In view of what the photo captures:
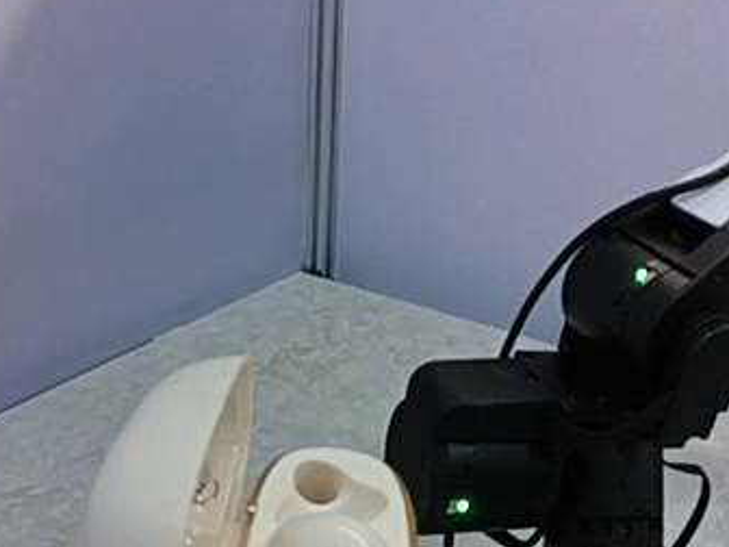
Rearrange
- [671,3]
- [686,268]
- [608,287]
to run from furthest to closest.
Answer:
[671,3], [608,287], [686,268]

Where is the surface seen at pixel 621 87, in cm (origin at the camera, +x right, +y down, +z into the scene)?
(28.0, -20.2, 75.6)

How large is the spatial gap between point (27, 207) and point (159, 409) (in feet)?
1.962

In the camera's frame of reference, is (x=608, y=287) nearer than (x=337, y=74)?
Yes

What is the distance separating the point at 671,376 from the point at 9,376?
1.896 feet

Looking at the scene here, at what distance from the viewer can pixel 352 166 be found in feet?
3.194

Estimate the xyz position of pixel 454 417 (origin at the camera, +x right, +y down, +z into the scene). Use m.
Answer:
(0.034, 0.053, 0.269)

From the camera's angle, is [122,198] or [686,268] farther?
[122,198]

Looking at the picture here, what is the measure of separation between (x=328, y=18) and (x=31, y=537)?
708mm

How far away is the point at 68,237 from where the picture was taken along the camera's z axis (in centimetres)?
65.5

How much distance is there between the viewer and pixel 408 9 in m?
0.865

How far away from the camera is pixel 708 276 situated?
262mm

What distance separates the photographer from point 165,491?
0.238ft

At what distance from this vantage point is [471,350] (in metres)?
0.778

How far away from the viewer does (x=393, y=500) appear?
9.2 cm

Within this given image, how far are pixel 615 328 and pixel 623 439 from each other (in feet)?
0.143

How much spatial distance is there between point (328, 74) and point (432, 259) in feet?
0.899

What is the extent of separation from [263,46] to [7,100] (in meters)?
0.350

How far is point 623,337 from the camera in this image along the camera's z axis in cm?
27.5

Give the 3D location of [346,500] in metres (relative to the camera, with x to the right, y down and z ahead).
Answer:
(-0.002, 0.029, 0.093)

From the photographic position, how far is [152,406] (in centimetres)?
8.3

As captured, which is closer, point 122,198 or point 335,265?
point 122,198

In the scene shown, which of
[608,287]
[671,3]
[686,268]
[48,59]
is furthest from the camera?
[671,3]
